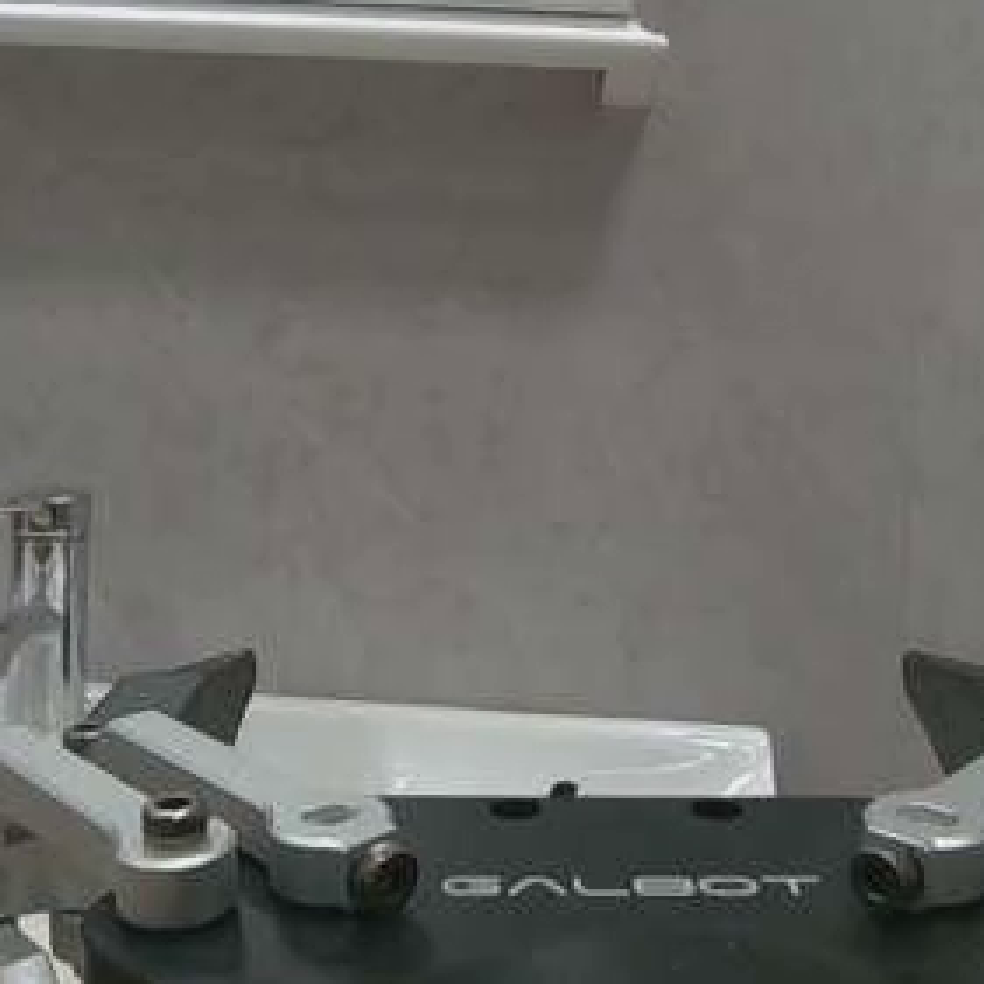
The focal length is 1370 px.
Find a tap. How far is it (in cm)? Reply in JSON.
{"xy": [29, 653], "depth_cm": 71.2}
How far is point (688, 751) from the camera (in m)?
0.761
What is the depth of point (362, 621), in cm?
79.7
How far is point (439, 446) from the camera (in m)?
0.797
